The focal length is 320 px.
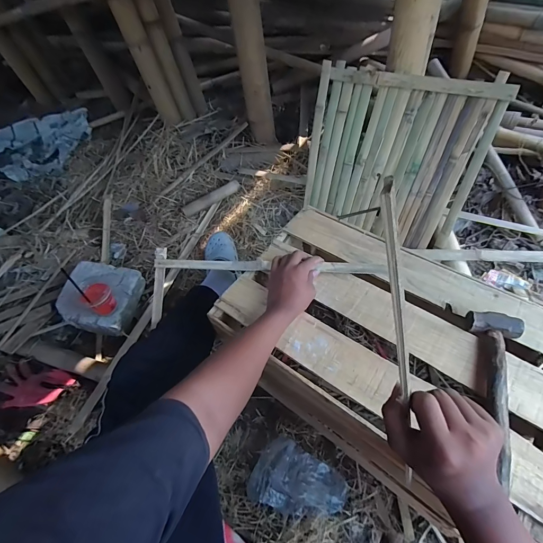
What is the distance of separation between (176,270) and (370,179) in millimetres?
682

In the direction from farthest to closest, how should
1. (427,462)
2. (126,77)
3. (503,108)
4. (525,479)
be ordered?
(126,77) > (503,108) > (525,479) > (427,462)

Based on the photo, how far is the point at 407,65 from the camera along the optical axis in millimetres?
816

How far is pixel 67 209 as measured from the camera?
1267mm

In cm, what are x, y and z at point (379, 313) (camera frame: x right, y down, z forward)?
(20.3, 7.8, 59.4)

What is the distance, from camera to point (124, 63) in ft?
5.139

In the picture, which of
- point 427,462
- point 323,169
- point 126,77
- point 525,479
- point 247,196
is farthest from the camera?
point 126,77

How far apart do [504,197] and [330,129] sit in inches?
24.51

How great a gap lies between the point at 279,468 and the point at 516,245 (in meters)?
0.969

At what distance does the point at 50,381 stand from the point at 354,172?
106.2cm

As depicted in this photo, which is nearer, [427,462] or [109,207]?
[427,462]

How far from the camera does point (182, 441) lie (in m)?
0.318

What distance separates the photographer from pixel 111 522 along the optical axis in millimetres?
237

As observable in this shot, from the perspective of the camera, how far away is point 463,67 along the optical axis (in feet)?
4.227

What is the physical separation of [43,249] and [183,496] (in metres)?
1.094

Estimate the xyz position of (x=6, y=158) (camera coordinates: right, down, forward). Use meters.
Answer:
(-1.259, -0.541, 1.536)

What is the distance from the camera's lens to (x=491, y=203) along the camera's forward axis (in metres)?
1.067

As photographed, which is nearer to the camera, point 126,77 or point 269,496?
point 269,496

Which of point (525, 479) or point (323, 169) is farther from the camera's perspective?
point (323, 169)

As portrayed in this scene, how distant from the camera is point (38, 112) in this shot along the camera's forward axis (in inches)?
68.40

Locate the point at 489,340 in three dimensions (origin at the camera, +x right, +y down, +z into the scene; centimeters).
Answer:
(36.2, 11.5, 52.3)

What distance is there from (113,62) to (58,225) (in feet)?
3.033

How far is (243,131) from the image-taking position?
4.200 ft
